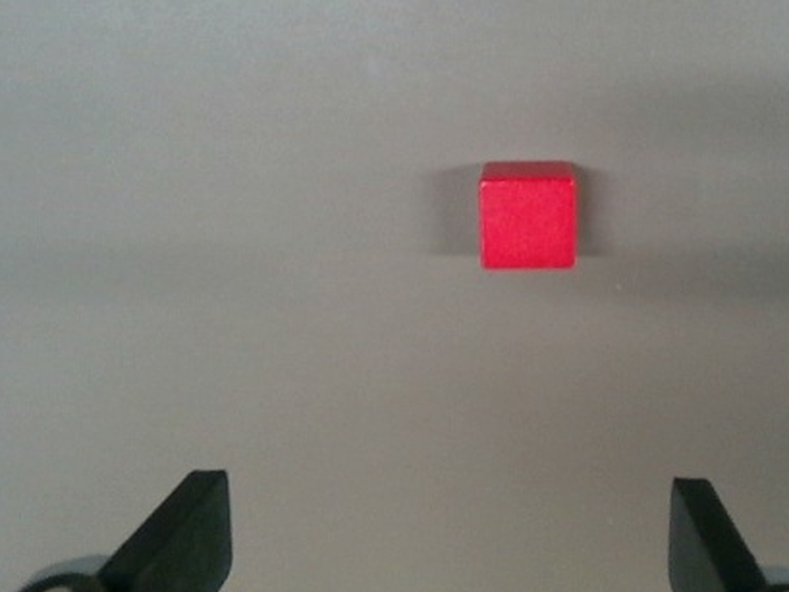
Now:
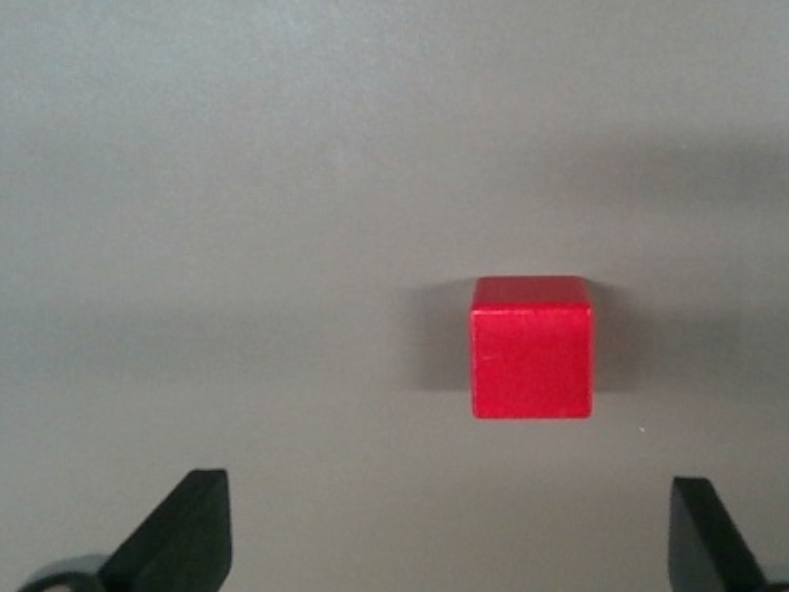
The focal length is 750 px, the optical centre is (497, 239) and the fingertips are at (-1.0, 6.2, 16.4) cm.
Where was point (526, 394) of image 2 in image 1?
[523, 248]
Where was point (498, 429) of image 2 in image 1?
[500, 278]
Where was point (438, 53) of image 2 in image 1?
out of view
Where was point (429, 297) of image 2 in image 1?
[444, 178]
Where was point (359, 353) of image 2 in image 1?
[388, 225]
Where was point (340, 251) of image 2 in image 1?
[372, 142]
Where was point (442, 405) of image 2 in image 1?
[455, 266]
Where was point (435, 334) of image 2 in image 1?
[449, 208]
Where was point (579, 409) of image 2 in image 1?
[565, 261]
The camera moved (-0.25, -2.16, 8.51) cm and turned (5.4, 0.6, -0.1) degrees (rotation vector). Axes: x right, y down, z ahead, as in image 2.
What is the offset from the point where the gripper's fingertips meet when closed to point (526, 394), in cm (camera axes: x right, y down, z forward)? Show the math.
In image 1: (523, 248)
Lens distortion: small
With the camera's turn undone = (523, 248) rotated by (-5.4, -0.6, 0.1) degrees = (515, 319)
Shift in y = 319 - 394 = -75 px
Pixels from centre = 319 - 239 = 80 px
Depth = (focal length × move down - pixels from centre × move ahead) / shift = (750 × (-2.16) - 80 × 8.51) / (-75) = (-1620 - 680.8) / (-75) = -2300.8 / (-75) = 30.7 cm
Right of the camera = (x - centre x) × depth / focal length = (526 - 497) × 30.7 / 750 = 1.2 cm
Down from the camera = (y - centre y) × depth / focal length = (394 - 239) × 30.7 / 750 = 6.3 cm
Offset = (right, down, depth) - fingertips = (1.2, 6.3, 30.7) - (-1.0, 6.2, 16.4) = (2.2, 0.1, 14.3) cm
If I closed now, would that point be between the fingertips? no
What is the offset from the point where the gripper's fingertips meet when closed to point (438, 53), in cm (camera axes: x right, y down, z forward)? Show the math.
In image 1: out of view, so can't triangulate
Depth ≈ 33.2 cm
Right of the camera = (x - centre x) × depth / focal length = (438 - 497) × 33.2 / 750 = -2.6 cm
Down from the camera = (y - centre y) × depth / focal length = (53 - 239) × 33.2 / 750 = -8.2 cm
Offset = (right, down, depth) - fingertips = (-2.6, -8.2, 33.2) - (-1.0, 6.2, 16.4) = (-1.6, -14.4, 16.8) cm
If I closed now, would that point be between the fingertips? no
